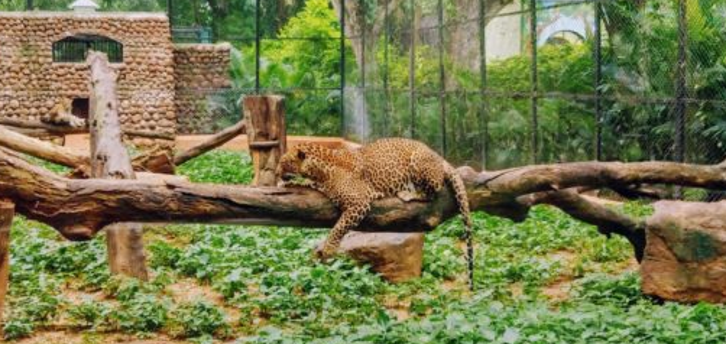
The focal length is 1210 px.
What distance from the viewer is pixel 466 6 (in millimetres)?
17324

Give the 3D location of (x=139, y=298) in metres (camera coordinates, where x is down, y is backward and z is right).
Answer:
(0.85, -8.06, -1.50)

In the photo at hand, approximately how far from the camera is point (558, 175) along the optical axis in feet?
25.3

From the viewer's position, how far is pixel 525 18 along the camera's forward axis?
15226mm

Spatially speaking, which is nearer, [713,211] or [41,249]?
[713,211]

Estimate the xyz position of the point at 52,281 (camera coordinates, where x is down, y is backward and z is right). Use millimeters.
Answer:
(791, -8682, -2247)

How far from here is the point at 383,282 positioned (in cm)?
875

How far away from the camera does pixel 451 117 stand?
18.3 metres

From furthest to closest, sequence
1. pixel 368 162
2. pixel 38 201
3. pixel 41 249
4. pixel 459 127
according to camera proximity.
pixel 459 127
pixel 41 249
pixel 368 162
pixel 38 201

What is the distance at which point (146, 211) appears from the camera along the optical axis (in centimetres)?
653

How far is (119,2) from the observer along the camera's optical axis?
36314 millimetres

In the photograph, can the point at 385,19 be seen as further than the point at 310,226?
Yes

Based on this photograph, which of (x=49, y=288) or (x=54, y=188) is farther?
(x=49, y=288)

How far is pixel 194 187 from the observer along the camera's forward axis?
670 cm

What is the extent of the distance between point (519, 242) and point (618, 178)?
288 centimetres

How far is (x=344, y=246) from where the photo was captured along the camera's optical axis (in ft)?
30.1

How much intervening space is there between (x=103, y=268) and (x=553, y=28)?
7435 millimetres

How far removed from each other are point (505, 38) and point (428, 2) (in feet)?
11.8

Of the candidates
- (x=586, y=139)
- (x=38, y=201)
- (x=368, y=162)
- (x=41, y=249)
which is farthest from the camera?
(x=586, y=139)

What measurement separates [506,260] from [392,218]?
8.45 feet

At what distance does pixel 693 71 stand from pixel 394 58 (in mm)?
9996

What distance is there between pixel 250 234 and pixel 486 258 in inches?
90.3

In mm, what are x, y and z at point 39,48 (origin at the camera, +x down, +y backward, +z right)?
(-2508, -24265, -6557)
